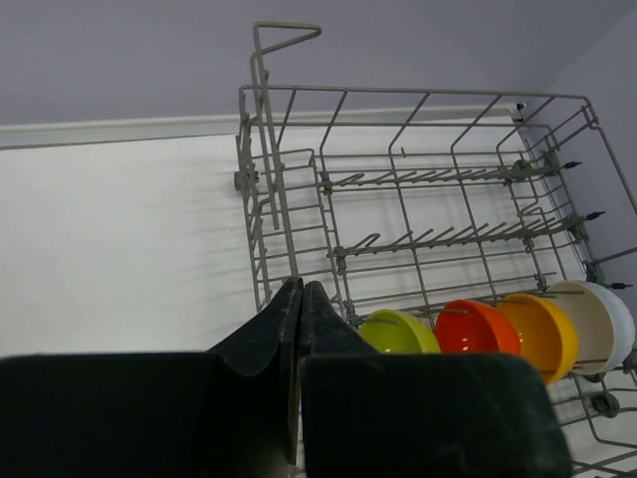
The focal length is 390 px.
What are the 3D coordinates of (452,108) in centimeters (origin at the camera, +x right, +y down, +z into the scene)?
(22.7, -23.7, 67.3)

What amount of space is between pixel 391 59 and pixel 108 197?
42.5 cm

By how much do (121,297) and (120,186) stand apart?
0.15 meters

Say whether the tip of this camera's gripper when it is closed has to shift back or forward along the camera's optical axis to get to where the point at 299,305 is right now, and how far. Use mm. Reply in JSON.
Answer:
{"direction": "back", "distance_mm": 35}

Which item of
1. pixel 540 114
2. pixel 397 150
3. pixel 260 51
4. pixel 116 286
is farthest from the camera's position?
pixel 540 114

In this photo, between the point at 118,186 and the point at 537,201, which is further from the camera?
the point at 537,201

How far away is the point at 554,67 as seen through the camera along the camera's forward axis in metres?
0.66

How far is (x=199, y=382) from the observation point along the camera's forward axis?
35mm

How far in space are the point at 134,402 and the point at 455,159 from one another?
2.081ft

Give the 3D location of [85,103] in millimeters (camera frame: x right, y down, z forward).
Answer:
(-302, -181, 493)

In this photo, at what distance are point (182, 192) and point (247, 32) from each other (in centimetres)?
21.4

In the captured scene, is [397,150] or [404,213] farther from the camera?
[397,150]

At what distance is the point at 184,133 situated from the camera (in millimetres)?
548

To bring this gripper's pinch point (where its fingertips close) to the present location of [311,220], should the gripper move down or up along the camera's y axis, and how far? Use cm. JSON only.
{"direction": "up", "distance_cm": 4.8}

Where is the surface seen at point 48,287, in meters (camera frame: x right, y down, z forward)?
(-0.312, 0.049, 0.440)

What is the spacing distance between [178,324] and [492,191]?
0.50m

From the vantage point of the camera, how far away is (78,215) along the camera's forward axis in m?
0.47

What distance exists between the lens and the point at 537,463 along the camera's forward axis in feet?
0.10

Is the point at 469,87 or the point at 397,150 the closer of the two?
the point at 397,150

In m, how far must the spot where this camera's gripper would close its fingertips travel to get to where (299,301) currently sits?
0.03

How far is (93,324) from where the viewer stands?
439mm

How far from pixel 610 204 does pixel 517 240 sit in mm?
196

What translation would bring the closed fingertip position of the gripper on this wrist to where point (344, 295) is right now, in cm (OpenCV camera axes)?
(3.6, 4.8, 34.7)

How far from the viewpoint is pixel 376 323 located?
0.45 m

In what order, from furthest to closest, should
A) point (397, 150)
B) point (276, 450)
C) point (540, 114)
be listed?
point (540, 114), point (397, 150), point (276, 450)

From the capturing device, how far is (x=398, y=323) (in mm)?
424

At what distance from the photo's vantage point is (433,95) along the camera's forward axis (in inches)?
25.05
